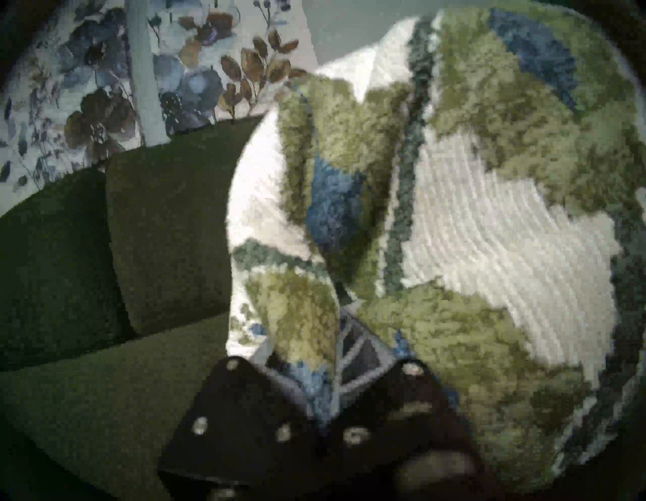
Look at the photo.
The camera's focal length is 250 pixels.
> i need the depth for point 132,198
About 50.7 cm.
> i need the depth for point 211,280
About 49.5 cm.
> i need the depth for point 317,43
About 89.7 cm.
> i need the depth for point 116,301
About 47.9 cm.
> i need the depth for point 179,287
About 48.8 cm.
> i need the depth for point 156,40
About 71.2 cm.
